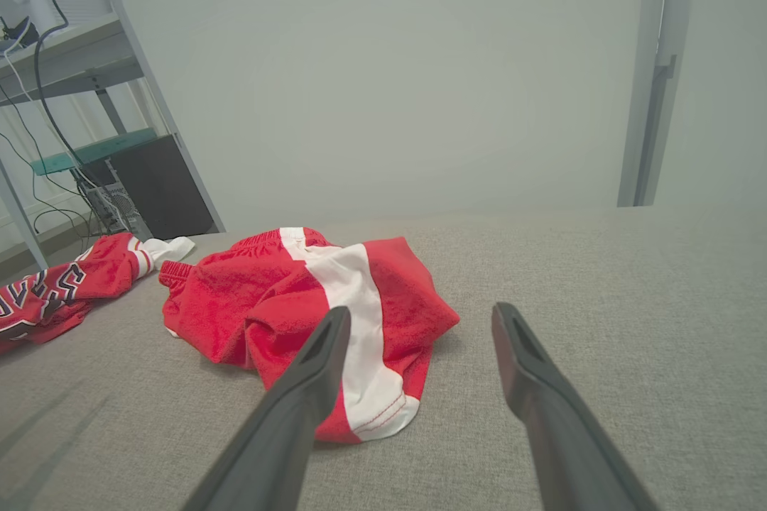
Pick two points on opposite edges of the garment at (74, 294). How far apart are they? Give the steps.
Real span: about 6.1 cm
Opposite edges: (60, 265), (84, 315)
Span in the image = sqrt((84 - 60)^2 + (315 - 265)^2) = 55 px
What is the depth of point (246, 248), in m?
0.290
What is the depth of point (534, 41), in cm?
56.7
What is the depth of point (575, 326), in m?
0.241
